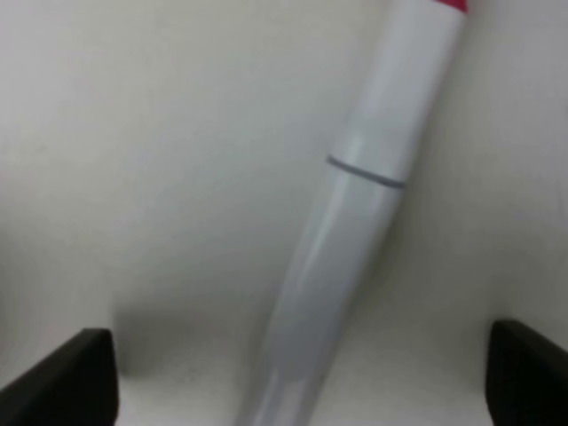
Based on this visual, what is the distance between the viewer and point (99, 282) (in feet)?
0.423

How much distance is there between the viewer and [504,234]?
124 mm

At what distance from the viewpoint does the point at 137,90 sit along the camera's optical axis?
0.120 meters

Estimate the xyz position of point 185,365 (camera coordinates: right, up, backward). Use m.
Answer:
(-0.025, -0.037, -0.133)

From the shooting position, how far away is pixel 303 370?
12.0 centimetres

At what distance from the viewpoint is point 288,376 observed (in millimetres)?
120

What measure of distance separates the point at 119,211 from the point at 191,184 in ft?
0.059

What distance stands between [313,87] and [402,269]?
0.047 meters

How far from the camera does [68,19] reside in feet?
0.384

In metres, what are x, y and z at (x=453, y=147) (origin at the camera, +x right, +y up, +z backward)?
(0.037, 0.015, -0.120)

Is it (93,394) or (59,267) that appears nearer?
(93,394)

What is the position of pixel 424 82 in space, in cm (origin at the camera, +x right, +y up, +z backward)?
(2.8, 2.7, -11.1)

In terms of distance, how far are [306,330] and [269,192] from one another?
3.2 centimetres

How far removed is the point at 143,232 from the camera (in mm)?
126

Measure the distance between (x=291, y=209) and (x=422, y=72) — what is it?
1.60 inches

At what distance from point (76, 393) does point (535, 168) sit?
4.12 inches

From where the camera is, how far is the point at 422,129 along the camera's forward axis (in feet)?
0.385

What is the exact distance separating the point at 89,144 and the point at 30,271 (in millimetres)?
34

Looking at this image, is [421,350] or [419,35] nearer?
[419,35]

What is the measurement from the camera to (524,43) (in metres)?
0.115
